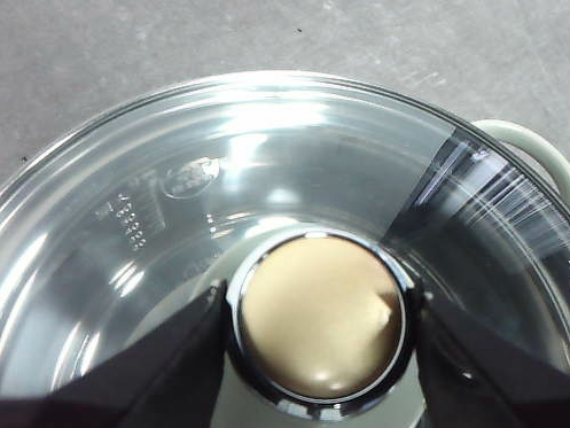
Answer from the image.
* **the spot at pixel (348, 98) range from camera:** 23 centimetres
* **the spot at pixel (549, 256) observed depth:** 22 centimetres
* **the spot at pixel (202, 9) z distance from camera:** 41 centimetres
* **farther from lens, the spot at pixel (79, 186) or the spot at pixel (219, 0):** The spot at pixel (219, 0)
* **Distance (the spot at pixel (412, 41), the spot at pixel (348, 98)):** 22 centimetres
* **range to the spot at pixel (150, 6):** 41 centimetres
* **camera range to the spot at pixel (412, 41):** 42 centimetres
